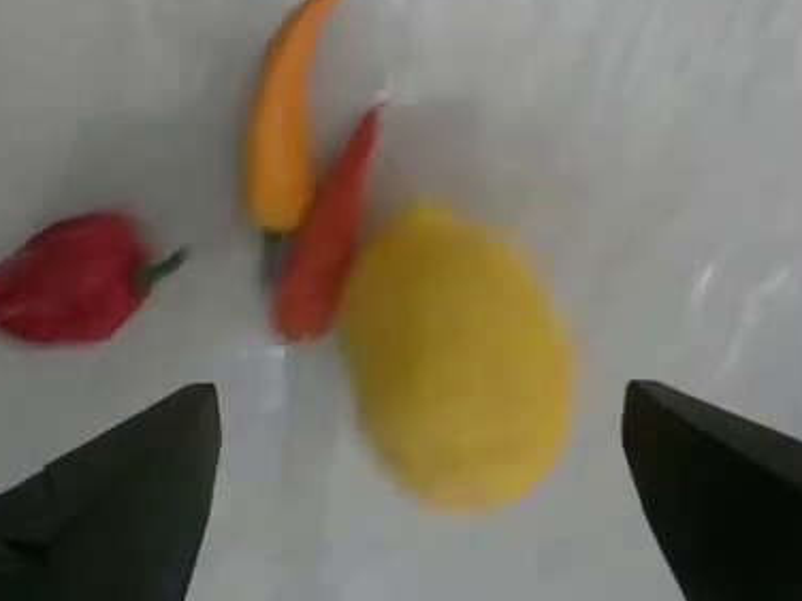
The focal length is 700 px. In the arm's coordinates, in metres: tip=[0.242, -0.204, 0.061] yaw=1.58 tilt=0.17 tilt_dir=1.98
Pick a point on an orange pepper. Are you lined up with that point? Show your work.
Orange pepper: at (280, 105)
Going straight down, the gripper lands at: (367, 317)
Error right in the image ≈ -0.017 m
Error up in the image ≈ 0.044 m
Image right, in the arm's axes = (cos(yaw), sin(yaw)) = (cos(1.58), sin(1.58)) = (-0.009, 1.000)
Image up, in the arm's axes = (-sin(yaw), cos(yaw)) = (-1.000, -0.009)
Move = error right · image right + error up · image up = -0.017 · (-0.009, 1.000) + 0.044 · (-1.000, -0.009) = (-0.044, -0.017) m
Target = tip + move = (0.242, -0.204) + (-0.044, -0.017) = (0.198, -0.221) m
Distance to move = √((-0.044)² + (-0.017)²) = 0.047 m
Lined up (within 0.02 m)? 0.047 ≥ 0.02, so no
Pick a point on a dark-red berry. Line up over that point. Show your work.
Dark-red berry: at (62, 275)
Going straight down, the gripper lands at: (367, 317)
Error right in the image ≈ -0.065 m
Error up in the image ≈ 0.009 m
Image right, in the arm's axes = (cos(yaw), sin(yaw)) = (cos(1.58), sin(1.58)) = (-0.009, 1.000)
Image up, in the arm's axes = (-sin(yaw), cos(yaw)) = (-1.000, -0.009)
Move = error right · image right + error up · image up = -0.065 · (-0.009, 1.000) + 0.009 · (-1.000, -0.009) = (-0.008, -0.065) m
Target = tip + move = (0.242, -0.204) + (-0.008, -0.065) = (0.234, -0.269) m
Distance to move = √((-0.008)² + (-0.065)²) = 0.065 m
Lined up to begin with (within 0.02 m)? 0.065 ≥ 0.02, so no
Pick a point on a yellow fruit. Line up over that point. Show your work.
Yellow fruit: at (461, 354)
Going straight down, the gripper lands at: (367, 317)
Error right in the image ≈ 0.017 m
Error up in the image ≈ -0.005 m
Image right, in the arm's axes = (cos(yaw), sin(yaw)) = (cos(1.58), sin(1.58)) = (-0.009, 1.000)
Image up, in the arm's axes = (-sin(yaw), cos(yaw)) = (-1.000, -0.009)
Move = error right · image right + error up · image up = 0.017 · (-0.009, 1.000) + (-0.005) · (-1.000, -0.009) = (0.005, 0.017) m
Target = tip + move = (0.242, -0.204) + (0.005, 0.017) = (0.247, -0.187) m
Distance to move = √(0.005² + 0.017²) = 0.018 m
Lined up to begin with (within 0.02 m)? 0.018 < 0.02, so yes
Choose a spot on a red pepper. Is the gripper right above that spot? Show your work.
Red pepper: at (331, 224)
Going straight down, the gripper lands at: (367, 317)
Error right in the image ≈ -0.006 m
Error up in the image ≈ 0.017 m
Image right, in the arm's axes = (cos(yaw), sin(yaw)) = (cos(1.58), sin(1.58)) = (-0.009, 1.000)
Image up, in the arm's axes = (-sin(yaw), cos(yaw)) = (-1.000, -0.009)
Move = error right · image right + error up · image up = -0.006 · (-0.009, 1.000) + 0.017 · (-1.000, -0.009) = (-0.017, -0.006) m
Target = tip + move = (0.242, -0.204) + (-0.017, -0.006) = (0.225, -0.210) m
Distance to move = √((-0.017)² + (-0.006)²) = 0.018 m
Lined up (within 0.02 m)? 0.018 < 0.02, so yes
